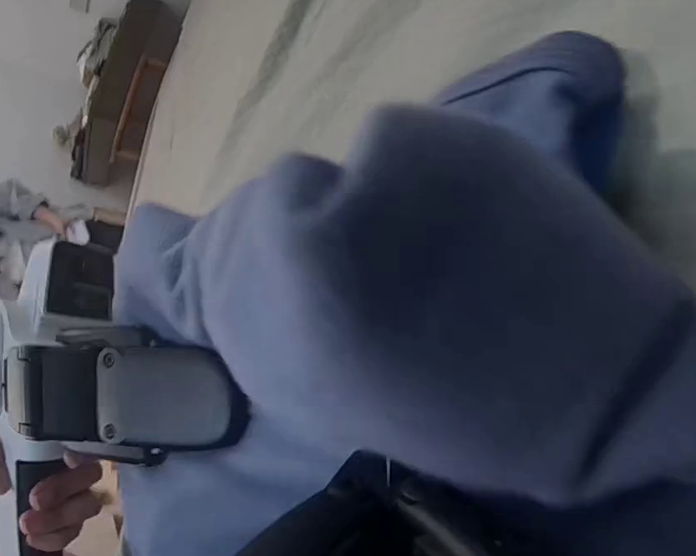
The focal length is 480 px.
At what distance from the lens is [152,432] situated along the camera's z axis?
0.551 ft

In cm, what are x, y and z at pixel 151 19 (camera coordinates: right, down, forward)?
(-84.9, -105.6, 169.4)

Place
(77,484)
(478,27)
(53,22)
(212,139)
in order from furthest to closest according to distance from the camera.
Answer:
(53,22) → (212,139) → (77,484) → (478,27)

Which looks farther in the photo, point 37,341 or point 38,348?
point 37,341

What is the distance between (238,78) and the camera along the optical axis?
1.192 ft

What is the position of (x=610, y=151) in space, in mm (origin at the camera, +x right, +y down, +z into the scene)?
(52, -25, 82)

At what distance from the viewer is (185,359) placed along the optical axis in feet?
0.55

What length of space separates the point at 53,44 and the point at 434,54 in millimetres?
2690

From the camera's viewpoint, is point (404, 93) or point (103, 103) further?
point (103, 103)

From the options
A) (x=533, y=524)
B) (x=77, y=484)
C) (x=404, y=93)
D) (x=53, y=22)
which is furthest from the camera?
(x=53, y=22)

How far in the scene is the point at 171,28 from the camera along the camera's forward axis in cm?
174.8

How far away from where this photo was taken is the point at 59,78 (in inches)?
90.99

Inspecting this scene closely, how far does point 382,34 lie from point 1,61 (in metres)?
3.02

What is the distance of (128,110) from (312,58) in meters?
1.65

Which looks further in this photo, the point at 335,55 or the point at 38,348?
the point at 335,55

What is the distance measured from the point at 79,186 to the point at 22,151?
39.8 cm

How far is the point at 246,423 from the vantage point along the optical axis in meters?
0.16

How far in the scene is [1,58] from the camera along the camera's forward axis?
2.06 m

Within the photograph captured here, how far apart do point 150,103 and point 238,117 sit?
5.210 ft

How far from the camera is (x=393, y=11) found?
0.17 m

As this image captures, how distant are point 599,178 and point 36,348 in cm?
20.5

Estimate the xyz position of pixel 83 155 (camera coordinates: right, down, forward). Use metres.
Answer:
(-1.277, -0.559, 2.016)

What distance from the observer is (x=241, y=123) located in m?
0.30
